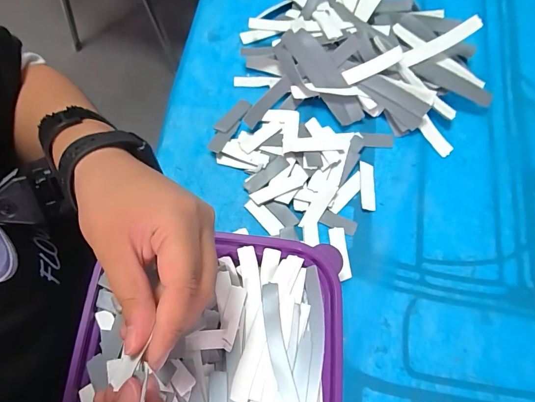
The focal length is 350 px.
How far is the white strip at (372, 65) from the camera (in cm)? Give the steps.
Endpoints: (344, 80), (403, 52)
True size ≈ 6.2 cm
Size in the image = √((403 − 344)² + (80 − 52)²) = 65 px
Distance = focal length × true size ÷ size in the image = 350 × 6.2 ÷ 65 = 33.4 cm
